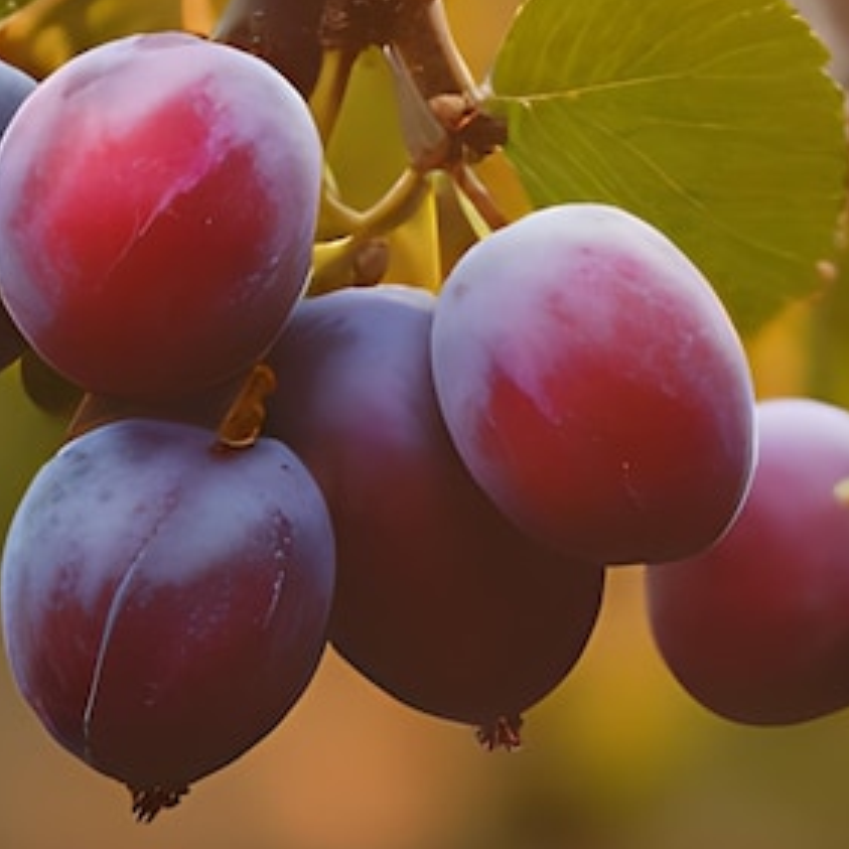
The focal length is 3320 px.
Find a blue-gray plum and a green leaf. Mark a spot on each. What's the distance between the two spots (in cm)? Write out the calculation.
Blue-gray plum: at (421, 524), depth ≈ 35.6 cm
Green leaf: at (681, 113), depth ≈ 38.0 cm
Gap in the image plane ≈ 5.3 cm
Depth gap = 38.0 - 35.6 = 2.4 cm
Distance = √(gap in the image plane² + depth gap²) = √(5.3² + 2.4²) = 5.8 cm
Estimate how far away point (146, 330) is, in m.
0.339
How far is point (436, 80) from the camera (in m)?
0.367
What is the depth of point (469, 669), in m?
0.356
